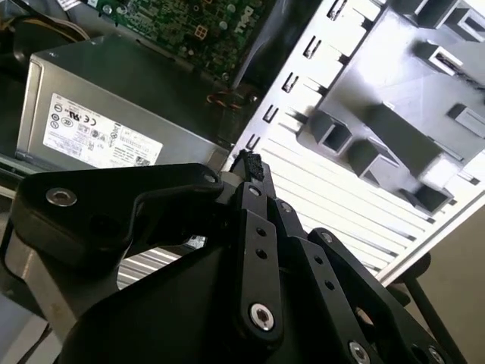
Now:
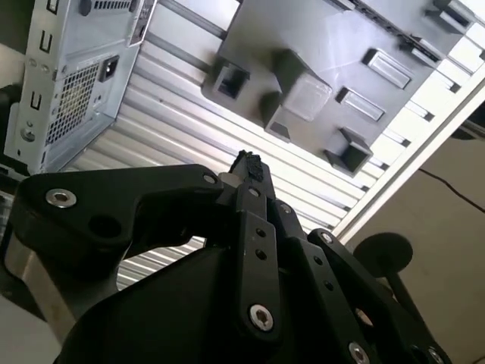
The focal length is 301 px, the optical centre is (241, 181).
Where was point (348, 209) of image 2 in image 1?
[413, 239]
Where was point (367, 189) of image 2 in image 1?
[434, 221]
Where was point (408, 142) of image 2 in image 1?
[477, 181]
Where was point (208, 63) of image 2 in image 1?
[306, 115]
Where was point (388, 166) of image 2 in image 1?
[456, 202]
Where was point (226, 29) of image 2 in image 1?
[327, 86]
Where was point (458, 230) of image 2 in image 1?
[478, 239]
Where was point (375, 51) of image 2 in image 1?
[463, 106]
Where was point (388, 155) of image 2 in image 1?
[458, 192]
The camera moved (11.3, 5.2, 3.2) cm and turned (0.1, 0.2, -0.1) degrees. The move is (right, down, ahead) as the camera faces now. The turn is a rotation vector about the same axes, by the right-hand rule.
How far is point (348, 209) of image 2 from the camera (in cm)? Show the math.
Same point in image 1: (413, 239)
Lens distortion: small
Without the rotation = (413, 239) rotated by (-0.1, -0.2, 0.1) degrees = (412, 240)
Shift in x = 412 - 348 = 64 px
Pixels from centre = 412 - 241 = 171 px
Depth = (focal length * move right - pixels from centre * move ahead) / shift = (301 * 11.3 - 171 * 3.2) / 64 = (3401.3 - 547.2) / 64 = 2854.1 / 64 = 44.6 cm
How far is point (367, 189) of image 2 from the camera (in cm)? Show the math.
Same point in image 1: (434, 221)
Lens distortion: small
Without the rotation = (434, 221) rotated by (-0.1, -0.2, 0.1) degrees = (432, 222)
Shift in x = 432 - 367 = 65 px
Pixels from centre = 432 - 241 = 191 px
Depth = (focal length * move right - pixels from centre * move ahead) / shift = (301 * 11.3 - 191 * 3.2) / 65 = (3401.3 - 611.2) / 65 = 2790.1 / 65 = 42.9 cm
